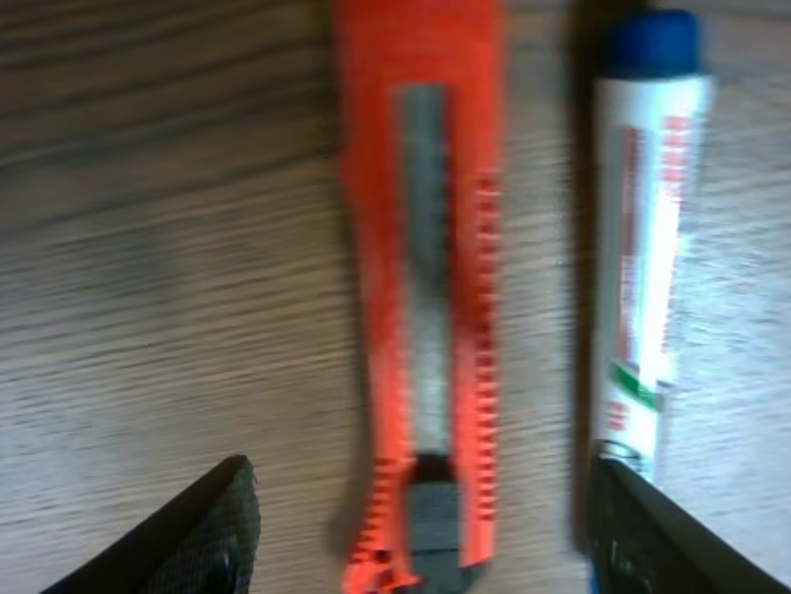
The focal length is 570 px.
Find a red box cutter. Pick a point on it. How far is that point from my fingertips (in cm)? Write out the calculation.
Where the fingertips would meet: pixel (423, 484), depth ≈ 9.5 cm
Red box cutter: pixel (416, 13), depth ≈ 8.5 cm
Forward = object depth - fingertip depth = 8.5 - 9.5 = -1.0 cm
Right of the fingertips ≈ -0.1 cm
Down from the fingertips ≈ -7.4 cm
Distance = √(forward² + right² + down²) = √((-1.0)² + (-0.1)² + (-7.4)²) = 7.5 cm
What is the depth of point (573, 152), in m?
0.106
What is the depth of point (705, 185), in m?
0.110
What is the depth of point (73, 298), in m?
0.114
